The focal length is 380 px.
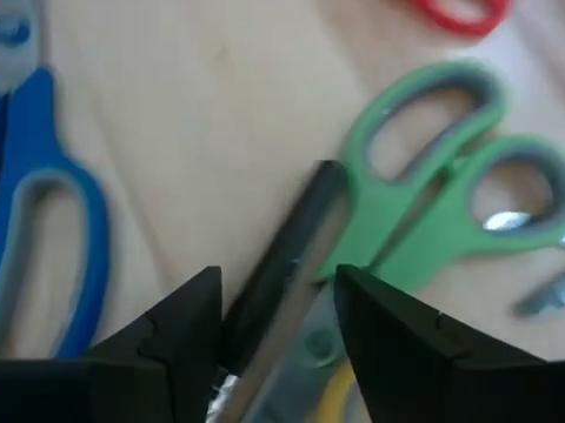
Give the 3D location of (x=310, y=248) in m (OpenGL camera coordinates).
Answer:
(0.009, -0.012, -0.123)

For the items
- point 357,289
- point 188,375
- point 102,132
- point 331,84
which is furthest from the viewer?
point 331,84

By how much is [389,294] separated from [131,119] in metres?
0.098

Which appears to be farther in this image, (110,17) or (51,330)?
(110,17)

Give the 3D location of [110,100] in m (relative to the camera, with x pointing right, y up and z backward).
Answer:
(-0.059, 0.038, -0.126)

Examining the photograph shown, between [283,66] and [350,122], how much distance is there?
0.033 meters

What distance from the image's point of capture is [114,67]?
0.426 ft

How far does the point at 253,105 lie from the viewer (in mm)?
136

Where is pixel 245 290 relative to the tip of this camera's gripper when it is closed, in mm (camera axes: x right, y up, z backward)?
(-12, -4, -4)

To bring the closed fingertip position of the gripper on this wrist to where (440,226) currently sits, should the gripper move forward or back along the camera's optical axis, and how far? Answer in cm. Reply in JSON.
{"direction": "forward", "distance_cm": 2.0}

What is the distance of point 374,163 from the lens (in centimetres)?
13.8

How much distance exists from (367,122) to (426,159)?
0.024 metres

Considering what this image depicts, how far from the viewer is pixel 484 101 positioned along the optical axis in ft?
0.485

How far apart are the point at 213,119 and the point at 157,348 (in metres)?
0.090

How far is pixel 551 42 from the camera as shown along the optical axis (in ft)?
0.563

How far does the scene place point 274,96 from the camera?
0.454 ft

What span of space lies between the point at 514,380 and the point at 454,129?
0.112 meters

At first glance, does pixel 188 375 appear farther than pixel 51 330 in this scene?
No

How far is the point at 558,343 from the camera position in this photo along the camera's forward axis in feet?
0.430

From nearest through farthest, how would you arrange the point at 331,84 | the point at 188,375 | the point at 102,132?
the point at 188,375 < the point at 102,132 < the point at 331,84

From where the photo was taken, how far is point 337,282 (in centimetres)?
10.8

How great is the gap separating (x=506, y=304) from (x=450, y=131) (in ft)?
0.205

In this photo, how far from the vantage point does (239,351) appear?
10.7 cm

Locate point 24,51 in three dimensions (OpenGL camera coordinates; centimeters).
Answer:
(-8.6, 5.3, -11.9)

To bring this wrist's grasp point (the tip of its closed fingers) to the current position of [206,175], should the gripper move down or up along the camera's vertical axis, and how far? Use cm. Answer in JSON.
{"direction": "up", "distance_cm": 3.2}

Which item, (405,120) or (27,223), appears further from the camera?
(405,120)

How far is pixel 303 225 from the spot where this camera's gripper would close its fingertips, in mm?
20
